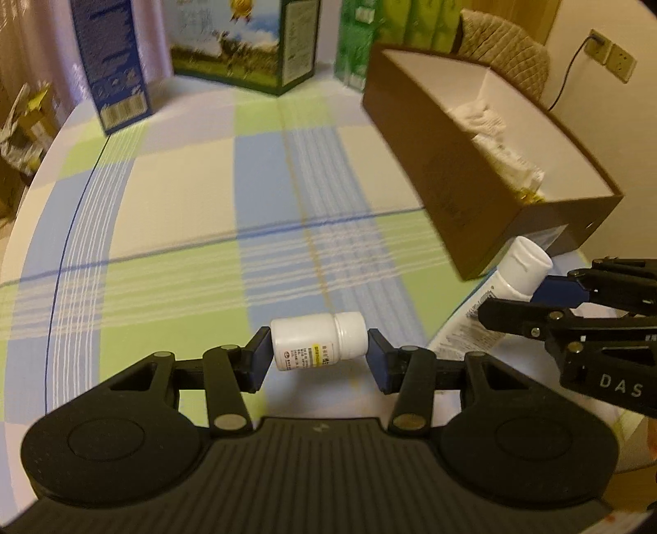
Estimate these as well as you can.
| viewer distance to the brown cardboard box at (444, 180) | 29.2 cm |
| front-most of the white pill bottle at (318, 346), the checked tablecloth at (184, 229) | The white pill bottle |
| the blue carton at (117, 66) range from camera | 30.9 cm |
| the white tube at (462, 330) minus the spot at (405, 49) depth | -21.1 cm |
